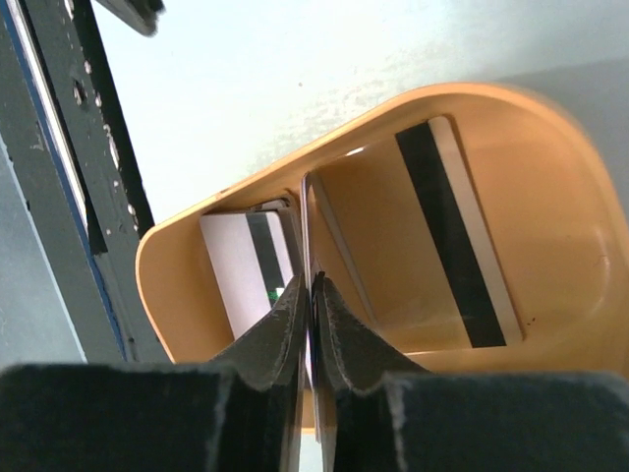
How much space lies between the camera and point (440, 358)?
169 millimetres

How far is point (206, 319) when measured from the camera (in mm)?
217

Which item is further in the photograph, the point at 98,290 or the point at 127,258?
the point at 98,290

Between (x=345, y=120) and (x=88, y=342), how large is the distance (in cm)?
28.8

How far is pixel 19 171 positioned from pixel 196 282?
18.8 centimetres

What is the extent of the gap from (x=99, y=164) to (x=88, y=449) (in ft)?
0.84

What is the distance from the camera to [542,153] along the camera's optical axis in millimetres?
129

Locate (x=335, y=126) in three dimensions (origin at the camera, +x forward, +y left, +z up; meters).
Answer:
(0.167, -0.008, 0.043)

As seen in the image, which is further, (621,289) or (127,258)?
(127,258)

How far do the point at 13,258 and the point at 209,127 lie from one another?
26.8 cm

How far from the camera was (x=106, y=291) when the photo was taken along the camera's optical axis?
297mm

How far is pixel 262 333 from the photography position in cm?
9.2

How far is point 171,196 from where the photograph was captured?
0.762ft

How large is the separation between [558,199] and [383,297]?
0.248 ft

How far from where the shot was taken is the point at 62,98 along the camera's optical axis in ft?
0.82

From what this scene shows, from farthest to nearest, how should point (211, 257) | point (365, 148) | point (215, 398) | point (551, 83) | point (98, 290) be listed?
point (98, 290) > point (211, 257) > point (365, 148) > point (551, 83) > point (215, 398)

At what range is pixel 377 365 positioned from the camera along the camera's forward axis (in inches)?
2.94

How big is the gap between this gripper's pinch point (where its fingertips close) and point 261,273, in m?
0.05

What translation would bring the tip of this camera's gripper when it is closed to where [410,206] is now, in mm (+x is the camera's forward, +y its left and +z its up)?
(9, -37, 28)

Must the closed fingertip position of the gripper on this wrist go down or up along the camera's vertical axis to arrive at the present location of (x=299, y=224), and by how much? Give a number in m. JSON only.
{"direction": "up", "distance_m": 0.022}

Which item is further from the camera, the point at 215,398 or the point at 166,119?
the point at 166,119

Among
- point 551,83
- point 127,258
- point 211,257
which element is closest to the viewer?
point 551,83

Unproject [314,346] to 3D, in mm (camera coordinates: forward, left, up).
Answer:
(99, 0, -26)

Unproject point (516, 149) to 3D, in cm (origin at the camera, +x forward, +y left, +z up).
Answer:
(13.3, -6.4, 2.7)

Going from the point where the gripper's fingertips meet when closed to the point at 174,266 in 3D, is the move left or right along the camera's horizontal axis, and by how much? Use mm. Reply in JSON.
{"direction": "left", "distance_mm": 66}

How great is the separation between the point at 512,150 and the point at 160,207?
0.18 metres

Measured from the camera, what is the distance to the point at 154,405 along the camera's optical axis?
31 mm
